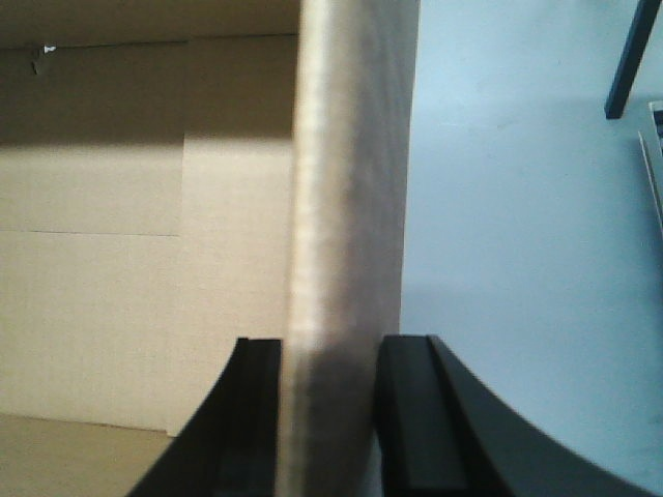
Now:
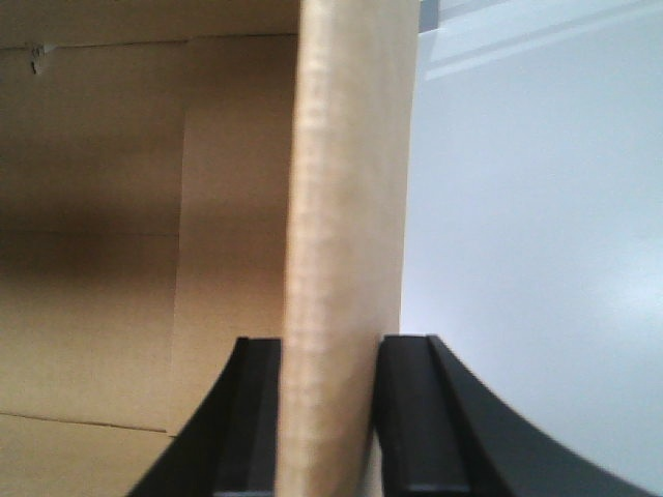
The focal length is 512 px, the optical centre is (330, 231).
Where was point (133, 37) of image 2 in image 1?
[133, 38]
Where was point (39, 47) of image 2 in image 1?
[40, 47]
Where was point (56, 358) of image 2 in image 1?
[56, 358]
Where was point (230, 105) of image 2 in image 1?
[230, 106]
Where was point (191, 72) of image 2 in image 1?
[191, 73]
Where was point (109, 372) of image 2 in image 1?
[109, 372]
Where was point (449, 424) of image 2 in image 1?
on the gripper
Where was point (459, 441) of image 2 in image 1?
on the gripper
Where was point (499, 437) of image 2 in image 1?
on the gripper
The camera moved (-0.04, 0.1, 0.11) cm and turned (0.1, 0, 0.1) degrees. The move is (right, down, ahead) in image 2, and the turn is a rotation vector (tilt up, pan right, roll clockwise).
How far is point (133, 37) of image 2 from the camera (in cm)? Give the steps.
Match in image 1: (133, 38)
Lens distortion: small
With the camera's turn undone = (133, 38) rotated by (-0.1, 0, -0.1) degrees = (133, 39)
Disparity in y = 39 - 37 = 2 px, too small to triangulate
Depth by eye: about 34.7 cm
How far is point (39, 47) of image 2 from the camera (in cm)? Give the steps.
Match in image 1: (40, 47)
Lens distortion: small
With the camera's turn undone = (40, 47) rotated by (-0.1, 0, -0.1) degrees = (40, 49)
Disparity in y = 49 - 47 = 2 px, too small to triangulate
Depth by eye: about 40.2 cm
